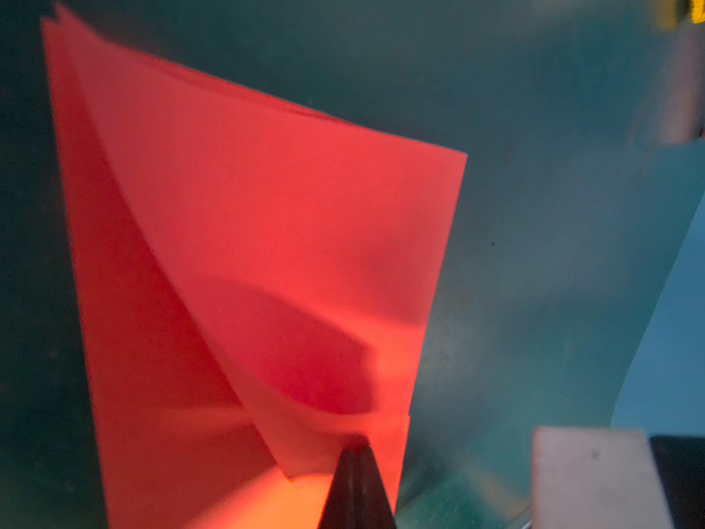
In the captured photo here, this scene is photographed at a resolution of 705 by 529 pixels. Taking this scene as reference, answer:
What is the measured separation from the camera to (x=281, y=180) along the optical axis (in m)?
0.069

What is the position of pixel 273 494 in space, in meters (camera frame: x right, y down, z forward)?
(-0.025, 0.068, 0.091)

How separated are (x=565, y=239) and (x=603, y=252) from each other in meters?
0.074

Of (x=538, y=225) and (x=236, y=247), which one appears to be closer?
(x=236, y=247)

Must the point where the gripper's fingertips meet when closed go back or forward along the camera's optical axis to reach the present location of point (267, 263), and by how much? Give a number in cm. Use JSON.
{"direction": "back", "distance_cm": 2.1}

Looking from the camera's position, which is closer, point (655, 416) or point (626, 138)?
point (626, 138)

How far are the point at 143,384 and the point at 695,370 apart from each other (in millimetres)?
596

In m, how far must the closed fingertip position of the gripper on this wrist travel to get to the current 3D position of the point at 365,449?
0.008

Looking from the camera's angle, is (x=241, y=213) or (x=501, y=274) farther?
(x=501, y=274)

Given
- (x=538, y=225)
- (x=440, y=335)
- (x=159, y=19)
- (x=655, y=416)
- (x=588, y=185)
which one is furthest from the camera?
(x=655, y=416)

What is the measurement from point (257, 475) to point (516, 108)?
0.487 feet

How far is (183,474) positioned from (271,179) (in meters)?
0.073

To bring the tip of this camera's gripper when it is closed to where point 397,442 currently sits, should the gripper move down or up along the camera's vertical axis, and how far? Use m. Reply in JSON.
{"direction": "down", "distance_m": 0.019}

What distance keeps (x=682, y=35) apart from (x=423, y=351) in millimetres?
246

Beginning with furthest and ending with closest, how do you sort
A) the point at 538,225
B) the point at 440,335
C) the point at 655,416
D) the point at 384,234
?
the point at 655,416, the point at 538,225, the point at 440,335, the point at 384,234

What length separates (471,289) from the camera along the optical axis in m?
0.130

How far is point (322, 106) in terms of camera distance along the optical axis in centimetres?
7.3

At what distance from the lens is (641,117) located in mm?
183

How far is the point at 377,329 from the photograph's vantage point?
0.098 m

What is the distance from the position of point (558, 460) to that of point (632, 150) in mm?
218

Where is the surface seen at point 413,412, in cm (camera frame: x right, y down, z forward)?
(2.8, 6.3, 13.2)

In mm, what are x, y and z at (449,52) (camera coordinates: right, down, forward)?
(29, -59, 90)

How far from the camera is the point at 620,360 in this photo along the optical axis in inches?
14.34

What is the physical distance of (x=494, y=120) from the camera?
4.29 inches

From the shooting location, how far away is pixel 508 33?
0.332ft

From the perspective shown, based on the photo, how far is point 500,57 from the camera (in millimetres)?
102

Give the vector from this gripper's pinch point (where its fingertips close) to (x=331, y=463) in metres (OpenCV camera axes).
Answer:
(-0.008, 0.009, 0.006)
